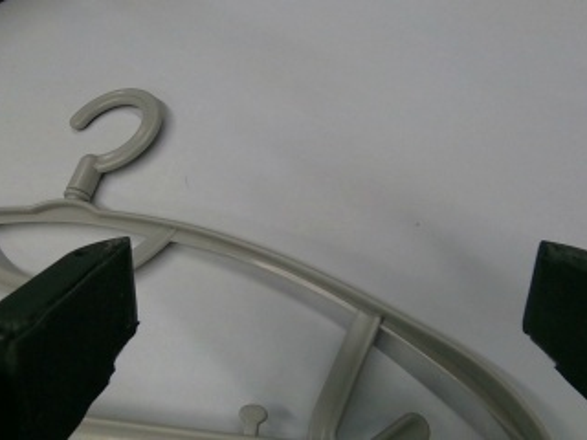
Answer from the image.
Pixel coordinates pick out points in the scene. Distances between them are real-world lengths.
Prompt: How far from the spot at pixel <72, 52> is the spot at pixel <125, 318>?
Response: 28.1 cm.

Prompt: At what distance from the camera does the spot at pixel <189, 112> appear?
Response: 24.1 cm.

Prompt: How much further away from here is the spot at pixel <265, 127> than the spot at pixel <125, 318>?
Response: 14.5 cm.

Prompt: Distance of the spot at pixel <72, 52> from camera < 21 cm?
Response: No.

